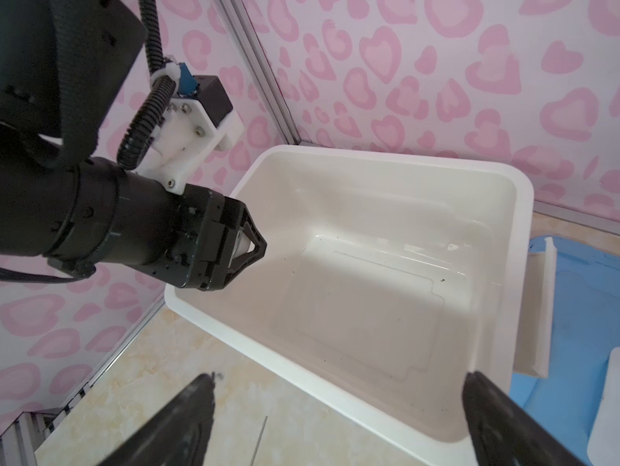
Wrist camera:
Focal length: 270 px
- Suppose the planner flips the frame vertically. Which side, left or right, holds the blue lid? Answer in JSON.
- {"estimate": "right"}
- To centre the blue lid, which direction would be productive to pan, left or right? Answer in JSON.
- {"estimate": "right"}
